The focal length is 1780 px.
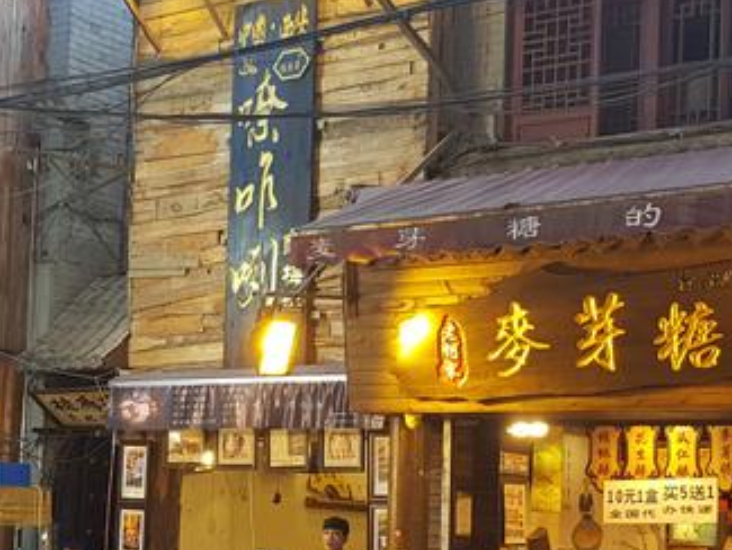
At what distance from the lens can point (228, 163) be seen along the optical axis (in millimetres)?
16953

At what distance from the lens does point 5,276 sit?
18.8m

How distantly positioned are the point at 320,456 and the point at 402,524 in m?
1.68

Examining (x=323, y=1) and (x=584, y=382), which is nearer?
(x=584, y=382)

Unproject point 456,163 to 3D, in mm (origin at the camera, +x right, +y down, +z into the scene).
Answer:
(762, -947, 15332)

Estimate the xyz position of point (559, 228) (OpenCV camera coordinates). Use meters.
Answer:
(1.29, -0.30, 12.02)

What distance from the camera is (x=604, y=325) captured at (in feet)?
42.0

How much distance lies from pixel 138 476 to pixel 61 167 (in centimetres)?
406

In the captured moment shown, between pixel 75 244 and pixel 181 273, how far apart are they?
2582 mm

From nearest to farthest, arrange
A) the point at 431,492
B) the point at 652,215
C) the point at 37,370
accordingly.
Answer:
the point at 652,215 < the point at 431,492 < the point at 37,370

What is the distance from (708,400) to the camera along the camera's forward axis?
493 inches

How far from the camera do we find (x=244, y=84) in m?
16.8

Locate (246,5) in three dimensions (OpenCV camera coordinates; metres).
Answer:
(-1.14, -2.55, 16.97)

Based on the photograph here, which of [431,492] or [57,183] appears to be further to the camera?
[57,183]

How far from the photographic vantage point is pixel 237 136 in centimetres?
1677

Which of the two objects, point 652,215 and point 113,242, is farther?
point 113,242

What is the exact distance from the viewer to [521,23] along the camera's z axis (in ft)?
49.9

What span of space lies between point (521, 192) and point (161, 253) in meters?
5.39

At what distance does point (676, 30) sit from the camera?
14419 mm

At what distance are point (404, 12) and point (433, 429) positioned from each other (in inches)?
175

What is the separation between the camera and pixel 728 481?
15.3 metres

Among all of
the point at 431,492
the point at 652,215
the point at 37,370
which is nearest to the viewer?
the point at 652,215

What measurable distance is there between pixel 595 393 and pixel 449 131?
3.47m
